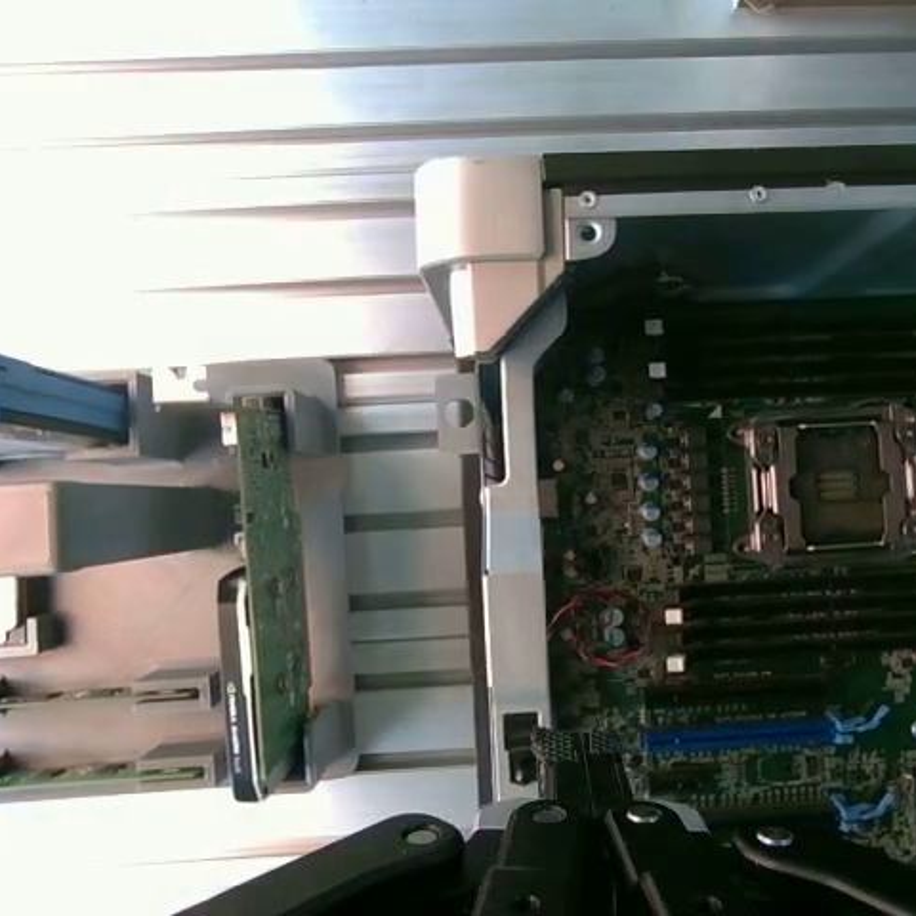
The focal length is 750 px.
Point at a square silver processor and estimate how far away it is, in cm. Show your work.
Position in the image: (836, 476)
Endpoints: (827, 410), (838, 551)
Apparent span = sqrt((838 - 827)^2 + (551 - 410)^2) = 141 px
True span ≈ 6.9 cm
Depth = focal length * true span / apparent span = 750 * 6.9 / 141 = 36.7 cm
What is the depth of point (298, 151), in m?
0.386
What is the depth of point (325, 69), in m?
0.388
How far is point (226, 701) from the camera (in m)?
0.295
